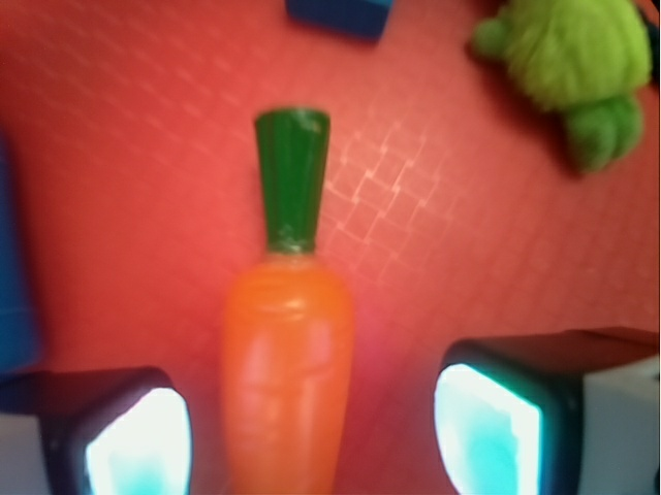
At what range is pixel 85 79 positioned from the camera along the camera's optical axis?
10.9 cm

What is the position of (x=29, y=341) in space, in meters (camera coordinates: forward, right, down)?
(0.089, -0.080, 0.025)

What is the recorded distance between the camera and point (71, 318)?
10.6 centimetres

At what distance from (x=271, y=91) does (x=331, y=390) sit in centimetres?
9.2

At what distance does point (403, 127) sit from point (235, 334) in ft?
0.268

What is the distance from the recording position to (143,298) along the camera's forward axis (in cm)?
10.6

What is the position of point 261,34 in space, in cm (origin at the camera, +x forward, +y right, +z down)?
(11.0, -1.7, -7.2)

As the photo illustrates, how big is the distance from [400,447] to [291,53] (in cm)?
13.3

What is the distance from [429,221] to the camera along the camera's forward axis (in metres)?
0.109

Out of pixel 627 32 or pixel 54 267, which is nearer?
pixel 627 32

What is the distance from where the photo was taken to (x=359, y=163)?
109 mm

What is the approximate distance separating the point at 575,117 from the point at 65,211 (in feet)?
0.541

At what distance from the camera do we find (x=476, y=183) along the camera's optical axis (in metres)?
0.109

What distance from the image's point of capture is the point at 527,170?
0.109 m

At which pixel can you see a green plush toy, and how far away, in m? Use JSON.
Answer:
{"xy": [573, 62], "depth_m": 0.088}

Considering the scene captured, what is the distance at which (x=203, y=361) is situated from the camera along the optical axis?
0.347ft

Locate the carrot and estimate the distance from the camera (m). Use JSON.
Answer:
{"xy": [287, 371], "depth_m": 0.077}

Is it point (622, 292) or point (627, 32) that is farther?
point (622, 292)
